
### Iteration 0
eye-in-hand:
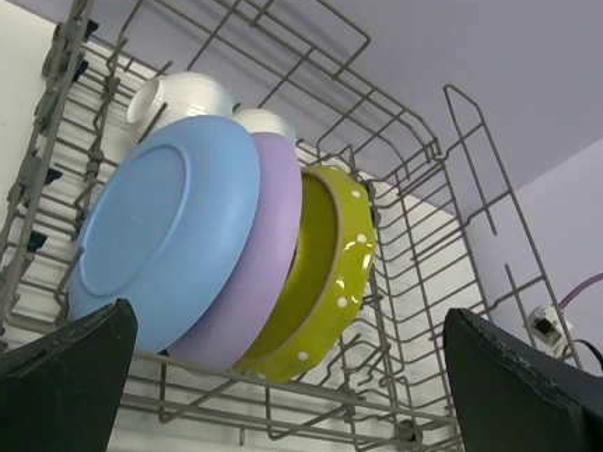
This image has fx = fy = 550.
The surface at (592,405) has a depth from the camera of 3 inches.
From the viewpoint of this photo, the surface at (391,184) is 38 inches away.
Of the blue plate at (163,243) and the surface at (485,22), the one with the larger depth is the surface at (485,22).

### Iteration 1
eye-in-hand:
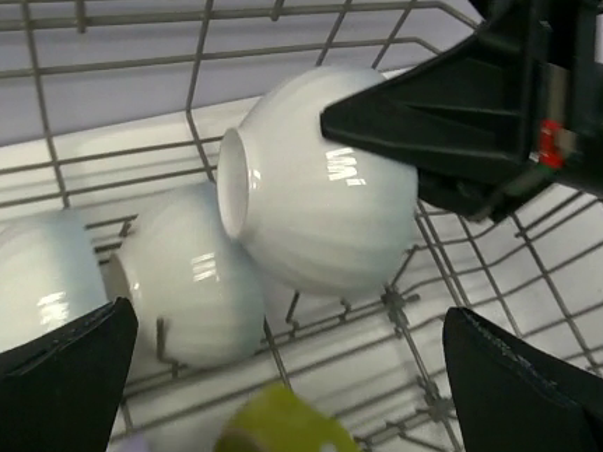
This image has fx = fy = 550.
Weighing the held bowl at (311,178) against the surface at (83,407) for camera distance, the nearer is the surface at (83,407).
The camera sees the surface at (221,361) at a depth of 13 inches.
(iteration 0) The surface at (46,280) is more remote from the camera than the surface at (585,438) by 16 inches.
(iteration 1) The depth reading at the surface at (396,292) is 18 inches.
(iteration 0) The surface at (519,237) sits 40 inches from the camera.
